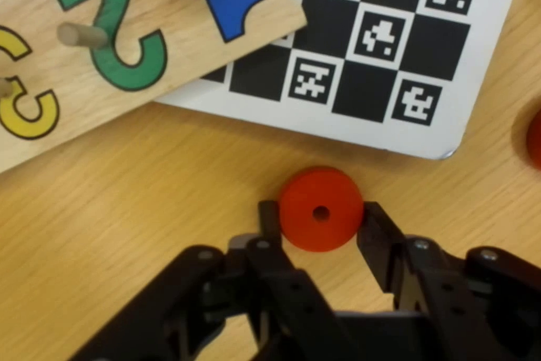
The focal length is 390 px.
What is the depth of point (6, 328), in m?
0.192
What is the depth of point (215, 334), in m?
0.119
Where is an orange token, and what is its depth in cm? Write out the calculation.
Position in the image: (321, 232)
Endpoints: (317, 166), (325, 251)
Apparent span = sqrt((325 - 317)**2 + (251 - 166)**2) = 85 px
Physical span ~ 3.7 cm
Depth = focal length * physical span / apparent span = 390 * 3.7 / 85 = 17.0 cm
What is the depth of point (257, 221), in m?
0.178
